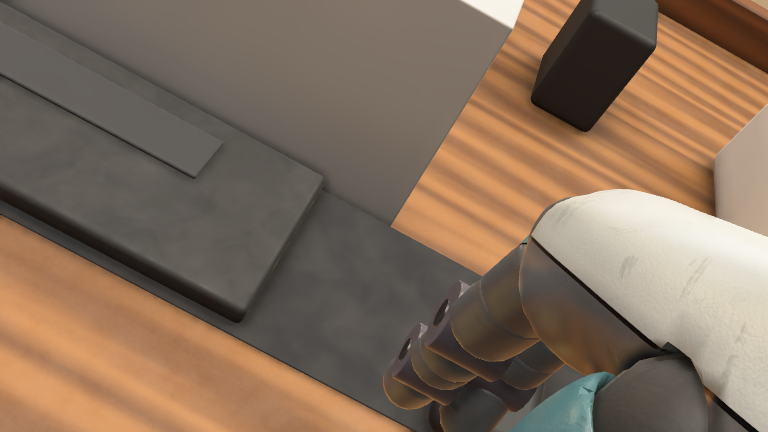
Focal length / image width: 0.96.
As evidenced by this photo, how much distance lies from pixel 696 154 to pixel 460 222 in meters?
0.472

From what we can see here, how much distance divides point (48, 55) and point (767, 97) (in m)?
1.143

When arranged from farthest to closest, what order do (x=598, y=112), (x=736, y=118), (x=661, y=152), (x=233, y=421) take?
1. (x=736, y=118)
2. (x=661, y=152)
3. (x=598, y=112)
4. (x=233, y=421)

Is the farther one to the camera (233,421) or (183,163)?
(183,163)

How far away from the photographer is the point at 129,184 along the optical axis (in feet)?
1.947

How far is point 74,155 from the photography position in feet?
1.938

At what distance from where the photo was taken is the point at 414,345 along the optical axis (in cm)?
22.5

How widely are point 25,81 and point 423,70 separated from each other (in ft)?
1.090

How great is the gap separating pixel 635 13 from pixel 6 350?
76.0 centimetres

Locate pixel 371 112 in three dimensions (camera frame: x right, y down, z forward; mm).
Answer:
(-11, -89, 629)

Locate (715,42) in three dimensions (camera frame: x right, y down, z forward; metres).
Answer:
(0.600, -0.314, 1.332)

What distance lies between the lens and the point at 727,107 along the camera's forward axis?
1180mm

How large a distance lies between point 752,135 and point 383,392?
647 mm

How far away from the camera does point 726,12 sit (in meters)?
1.294

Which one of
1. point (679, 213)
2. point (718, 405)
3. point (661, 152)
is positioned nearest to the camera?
point (718, 405)

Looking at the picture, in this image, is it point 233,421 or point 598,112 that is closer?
point 233,421

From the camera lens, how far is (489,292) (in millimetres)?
180

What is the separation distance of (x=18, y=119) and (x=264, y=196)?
8.09 inches

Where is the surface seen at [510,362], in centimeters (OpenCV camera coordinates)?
(3.5, 4.0, 20.1)

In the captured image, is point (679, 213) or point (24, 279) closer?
point (679, 213)

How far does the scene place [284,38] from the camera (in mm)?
609

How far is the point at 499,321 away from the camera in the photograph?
18.0 centimetres

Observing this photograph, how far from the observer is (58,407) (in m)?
0.483
